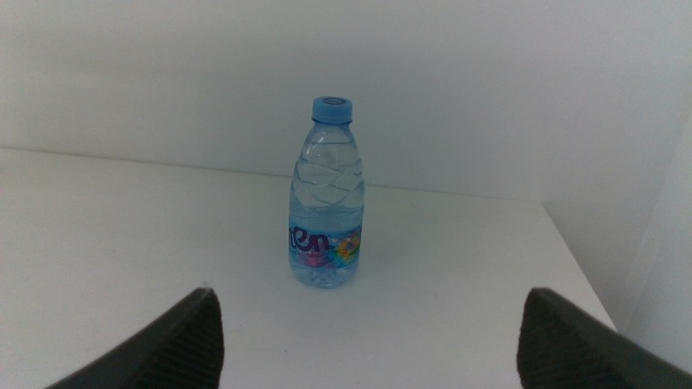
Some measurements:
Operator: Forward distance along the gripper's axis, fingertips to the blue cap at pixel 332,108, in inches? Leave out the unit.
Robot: 11.0
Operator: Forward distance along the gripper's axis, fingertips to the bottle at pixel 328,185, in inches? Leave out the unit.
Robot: 10.8
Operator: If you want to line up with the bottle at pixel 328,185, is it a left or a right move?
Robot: left
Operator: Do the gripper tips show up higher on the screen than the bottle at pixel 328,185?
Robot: no
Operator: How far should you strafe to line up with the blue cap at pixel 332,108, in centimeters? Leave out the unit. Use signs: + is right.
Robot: -1.8
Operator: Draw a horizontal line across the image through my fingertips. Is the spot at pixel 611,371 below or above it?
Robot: below
